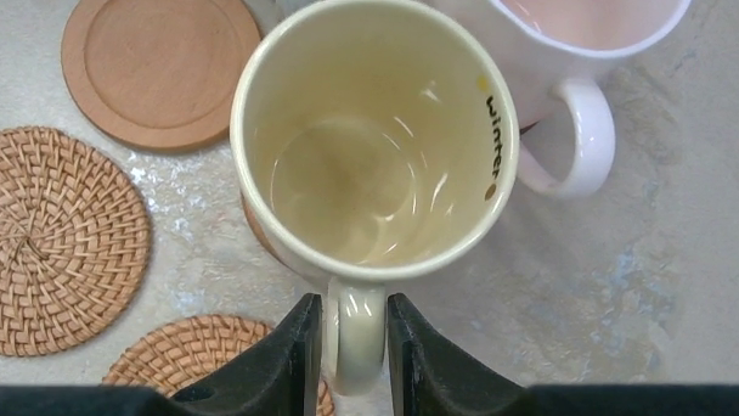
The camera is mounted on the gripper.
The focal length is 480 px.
[INFO] the speckled off-white ceramic mug seen at 376,123 vs the woven coaster seen at 56,224 closer to fingers: the speckled off-white ceramic mug
